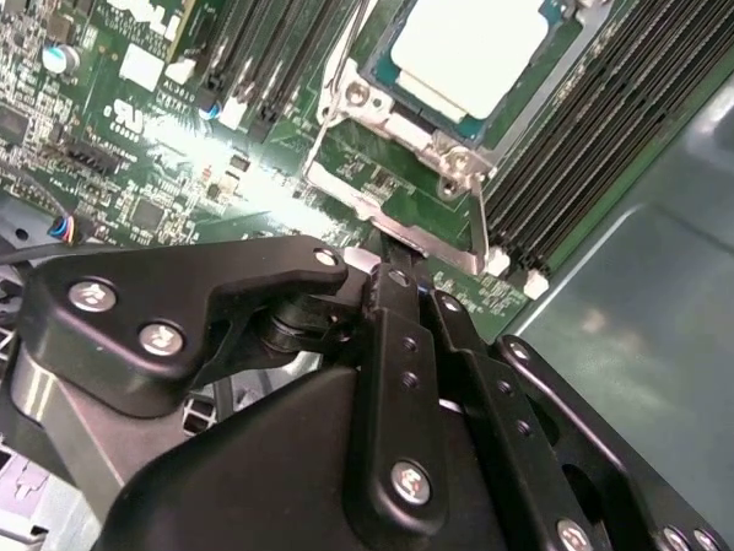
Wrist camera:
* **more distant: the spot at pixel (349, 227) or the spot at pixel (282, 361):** spot at pixel (349, 227)
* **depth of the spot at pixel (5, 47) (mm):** 171
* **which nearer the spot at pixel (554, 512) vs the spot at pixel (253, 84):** spot at pixel (554, 512)
